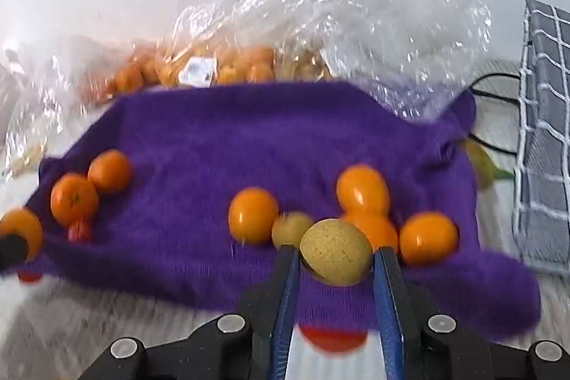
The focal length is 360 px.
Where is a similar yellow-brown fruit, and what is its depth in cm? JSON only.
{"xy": [291, 229], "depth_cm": 19.7}
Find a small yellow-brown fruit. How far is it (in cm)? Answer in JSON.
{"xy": [336, 251], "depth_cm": 11.2}
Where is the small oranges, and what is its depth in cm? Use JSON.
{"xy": [363, 190], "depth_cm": 21.6}
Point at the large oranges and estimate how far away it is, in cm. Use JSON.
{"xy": [74, 199], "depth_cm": 21.4}
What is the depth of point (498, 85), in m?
0.353
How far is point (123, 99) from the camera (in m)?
0.335
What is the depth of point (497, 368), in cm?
6.4
